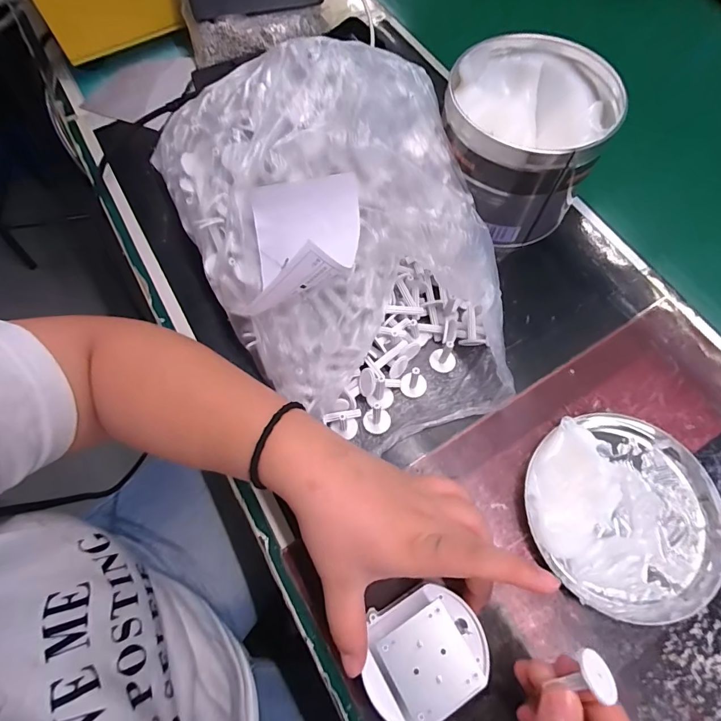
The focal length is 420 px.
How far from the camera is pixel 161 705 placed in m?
0.249

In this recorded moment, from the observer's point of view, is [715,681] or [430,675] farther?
[715,681]

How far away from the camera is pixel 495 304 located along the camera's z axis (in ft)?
0.958

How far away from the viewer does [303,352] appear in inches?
12.05

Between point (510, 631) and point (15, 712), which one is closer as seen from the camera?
point (15, 712)

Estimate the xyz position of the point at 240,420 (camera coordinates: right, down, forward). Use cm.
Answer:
(-7.5, 3.8, 26.1)

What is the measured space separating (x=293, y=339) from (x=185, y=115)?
0.639ft

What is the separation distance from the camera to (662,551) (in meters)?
0.279

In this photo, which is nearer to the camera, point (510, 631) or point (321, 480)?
point (321, 480)

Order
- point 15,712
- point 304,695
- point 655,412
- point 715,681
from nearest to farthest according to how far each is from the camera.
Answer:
point 15,712
point 715,681
point 655,412
point 304,695

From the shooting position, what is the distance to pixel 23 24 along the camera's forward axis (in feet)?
1.598

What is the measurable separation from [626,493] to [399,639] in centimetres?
18.5

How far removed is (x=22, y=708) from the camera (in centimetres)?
19.0

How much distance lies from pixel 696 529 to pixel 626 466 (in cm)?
5.6

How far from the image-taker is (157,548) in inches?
16.24

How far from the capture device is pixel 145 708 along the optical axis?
0.237 m

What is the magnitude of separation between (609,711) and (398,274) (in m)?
0.277

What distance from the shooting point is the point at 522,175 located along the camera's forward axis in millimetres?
312

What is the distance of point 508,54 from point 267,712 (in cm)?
64.0

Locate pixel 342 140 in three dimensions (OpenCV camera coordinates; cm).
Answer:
(-1.2, -14.1, 26.8)

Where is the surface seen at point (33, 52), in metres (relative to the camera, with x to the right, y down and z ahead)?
(-0.399, -0.375, 0.511)

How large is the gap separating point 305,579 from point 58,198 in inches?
58.81

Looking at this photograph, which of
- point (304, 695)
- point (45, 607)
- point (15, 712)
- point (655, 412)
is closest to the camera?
point (15, 712)
